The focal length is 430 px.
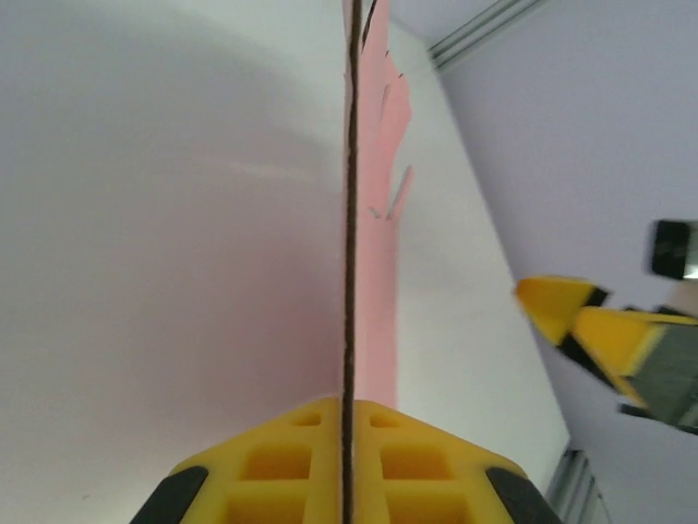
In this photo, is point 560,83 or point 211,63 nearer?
point 211,63

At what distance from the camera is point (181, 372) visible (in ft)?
0.772

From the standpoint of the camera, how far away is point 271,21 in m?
0.403

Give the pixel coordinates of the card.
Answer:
[376, 218]

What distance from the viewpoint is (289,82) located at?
39.4cm

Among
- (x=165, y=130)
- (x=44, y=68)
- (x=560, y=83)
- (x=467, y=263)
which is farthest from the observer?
(x=560, y=83)

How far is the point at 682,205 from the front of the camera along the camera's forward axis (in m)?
0.597

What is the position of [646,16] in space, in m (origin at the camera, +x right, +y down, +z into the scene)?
(0.429, -0.349, 0.604)

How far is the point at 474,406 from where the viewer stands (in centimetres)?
47.1

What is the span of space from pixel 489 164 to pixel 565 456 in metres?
0.492

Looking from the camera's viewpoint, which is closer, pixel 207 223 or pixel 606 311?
pixel 606 311

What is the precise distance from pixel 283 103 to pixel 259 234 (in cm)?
13.8

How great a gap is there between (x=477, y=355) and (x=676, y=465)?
1.317 ft

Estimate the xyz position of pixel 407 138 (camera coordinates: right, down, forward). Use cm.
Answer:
(8.0, -16.0, 55.2)

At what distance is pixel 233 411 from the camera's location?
0.828 ft

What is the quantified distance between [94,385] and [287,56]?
13.08 inches

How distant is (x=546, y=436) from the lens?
0.602 metres

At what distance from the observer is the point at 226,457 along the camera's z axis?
0.066m
